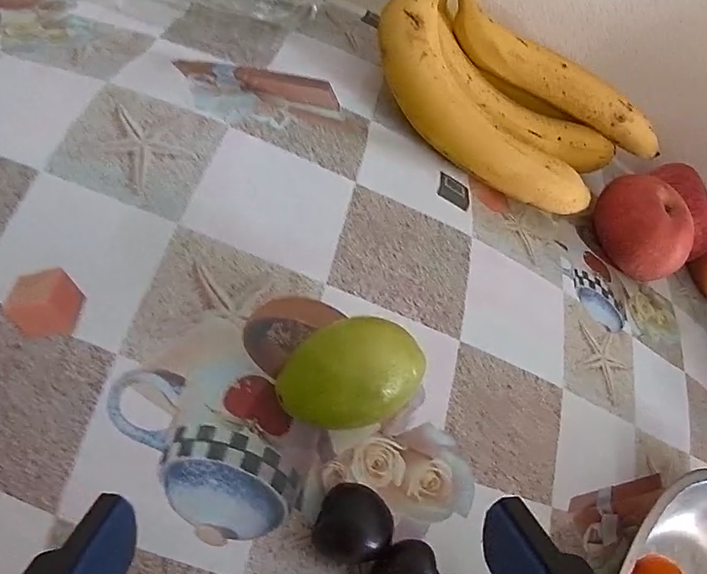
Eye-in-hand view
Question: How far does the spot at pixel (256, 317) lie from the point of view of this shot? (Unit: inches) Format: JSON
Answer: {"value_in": 7.8}

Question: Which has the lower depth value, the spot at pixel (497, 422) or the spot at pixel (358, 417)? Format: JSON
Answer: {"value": "spot at pixel (358, 417)"}

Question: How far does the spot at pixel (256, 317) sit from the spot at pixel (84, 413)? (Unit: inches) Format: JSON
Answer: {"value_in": 3.0}

